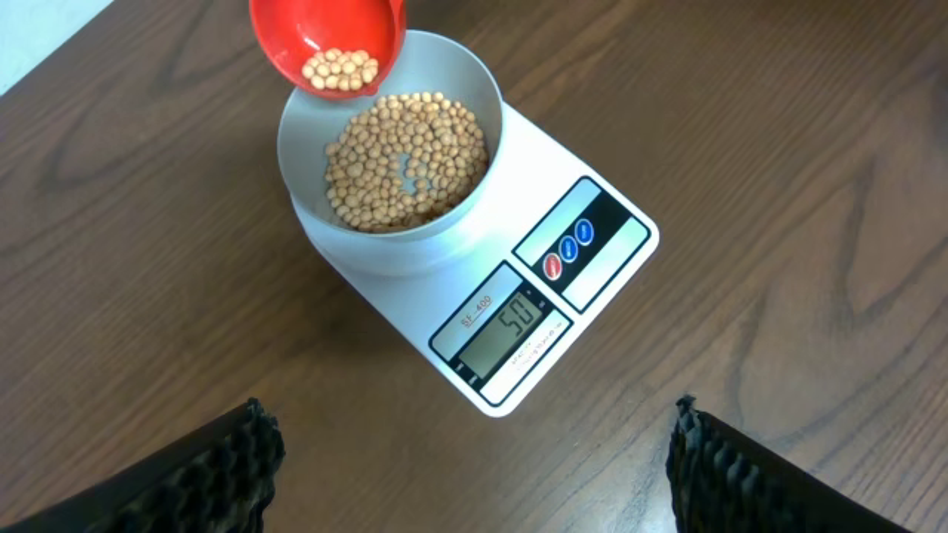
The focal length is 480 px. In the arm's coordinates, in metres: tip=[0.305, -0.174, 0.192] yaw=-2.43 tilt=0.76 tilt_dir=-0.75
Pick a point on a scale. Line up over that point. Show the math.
Scale: pixel (492, 283)
Going straight down, the gripper lands at: (510, 421)
Error right in the image ≈ -0.009 m
Error up in the image ≈ 0.077 m
Image right, in the arm's axes = (cos(yaw), sin(yaw)) = (cos(-2.43), sin(-2.43)) = (-0.757, -0.653)
Image up, in the arm's axes = (-sin(yaw), cos(yaw)) = (0.653, -0.757)
Move = error right × image right + error up × image up = -0.009 × (-0.757, -0.653) + 0.077 × (0.653, -0.757) = (0.057, -0.052) m
Target = tip + move = (0.305, -0.174) + (0.057, -0.052) = (0.362, -0.226) m
Distance to move = √(0.057² + (-0.052)²) = 0.077 m
Lined up already (within 0.02 m)? 0.077 ≥ 0.02, so no
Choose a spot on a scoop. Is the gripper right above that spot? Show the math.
Scoop: pixel (301, 27)
Going straight down, the gripper lands at: (510, 421)
Error right in the image ≈ -0.085 m
Error up in the image ≈ 0.166 m
Image right, in the arm's axes = (cos(yaw), sin(yaw)) = (cos(-2.43), sin(-2.43)) = (-0.757, -0.653)
Image up, in the arm's axes = (-sin(yaw), cos(yaw)) = (0.653, -0.757)
Move = error right × image right + error up × image up = -0.085 × (-0.757, -0.653) + 0.166 × (0.653, -0.757) = (0.173, -0.070) m
Target = tip + move = (0.305, -0.174) + (0.173, -0.070) = (0.478, -0.244) m
Distance to move = √(0.173² + (-0.070)²) = 0.187 m
Lined up (within 0.02 m)? 0.187 ≥ 0.02, so no
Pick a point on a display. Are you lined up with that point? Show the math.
Display: pixel (514, 320)
Going straight down, the gripper lands at: (510, 421)
Error right in the image ≈ 0.004 m
Error up in the image ≈ 0.057 m
Image right, in the arm's axes = (cos(yaw), sin(yaw)) = (cos(-2.43), sin(-2.43)) = (-0.757, -0.653)
Image up, in the arm's axes = (-sin(yaw), cos(yaw)) = (0.653, -0.757)
Move = error right × image right + error up × image up = 0.004 × (-0.757, -0.653) + 0.057 × (0.653, -0.757) = (0.034, -0.046) m
Target = tip + move = (0.305, -0.174) + (0.034, -0.046) = (0.339, -0.220) m
Distance to move = √(0.034² + (-0.046)²) = 0.057 m
Lined up (within 0.02 m)? 0.057 ≥ 0.02, so no
